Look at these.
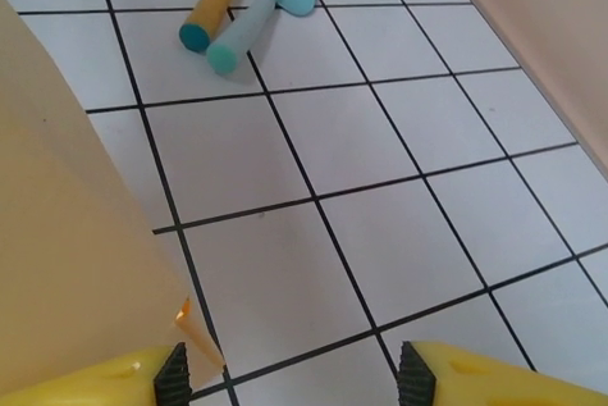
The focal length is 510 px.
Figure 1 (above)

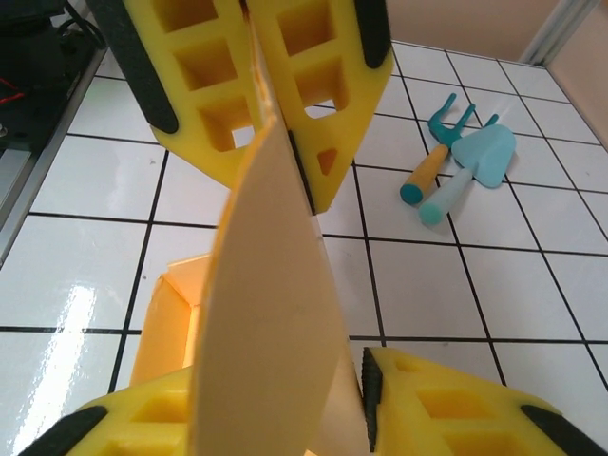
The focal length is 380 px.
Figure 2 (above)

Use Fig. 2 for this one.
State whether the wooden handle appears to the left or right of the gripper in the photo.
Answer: right
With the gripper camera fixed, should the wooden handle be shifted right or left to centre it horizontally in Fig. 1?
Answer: right
